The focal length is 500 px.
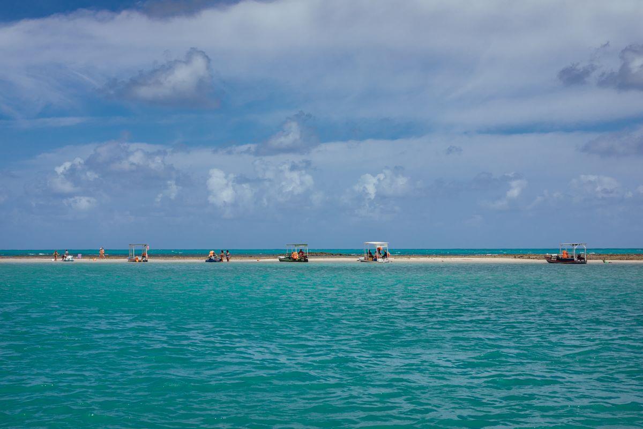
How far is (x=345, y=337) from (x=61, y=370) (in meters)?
10.2

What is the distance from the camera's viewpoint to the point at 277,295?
1416 inches

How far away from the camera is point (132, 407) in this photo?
38.7 ft

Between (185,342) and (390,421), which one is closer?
(390,421)

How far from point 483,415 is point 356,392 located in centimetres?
321

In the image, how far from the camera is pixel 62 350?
17.5m

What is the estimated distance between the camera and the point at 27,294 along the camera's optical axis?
36.0m

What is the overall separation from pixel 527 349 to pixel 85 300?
2724cm

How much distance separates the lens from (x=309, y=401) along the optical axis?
12.3m

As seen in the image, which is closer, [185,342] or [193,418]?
[193,418]

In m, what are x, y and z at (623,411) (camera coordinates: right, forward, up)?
(7.02, 11.59, -4.56)

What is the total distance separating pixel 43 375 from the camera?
1441 centimetres

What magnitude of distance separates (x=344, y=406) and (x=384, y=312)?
15.4 m

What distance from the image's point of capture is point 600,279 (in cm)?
4981

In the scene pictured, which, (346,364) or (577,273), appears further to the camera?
(577,273)

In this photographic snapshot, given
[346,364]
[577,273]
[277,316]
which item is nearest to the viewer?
[346,364]

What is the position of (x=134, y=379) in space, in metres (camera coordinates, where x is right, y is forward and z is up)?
(-5.26, 14.07, -4.64)

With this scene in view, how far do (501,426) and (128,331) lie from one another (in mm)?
16149

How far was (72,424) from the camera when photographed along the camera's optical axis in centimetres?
1077

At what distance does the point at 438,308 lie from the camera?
28.5 meters

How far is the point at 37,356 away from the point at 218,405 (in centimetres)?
845

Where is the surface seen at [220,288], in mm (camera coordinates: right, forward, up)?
(-8466, 41844, -6220)

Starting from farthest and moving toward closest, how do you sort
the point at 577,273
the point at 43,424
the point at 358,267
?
the point at 358,267 > the point at 577,273 > the point at 43,424
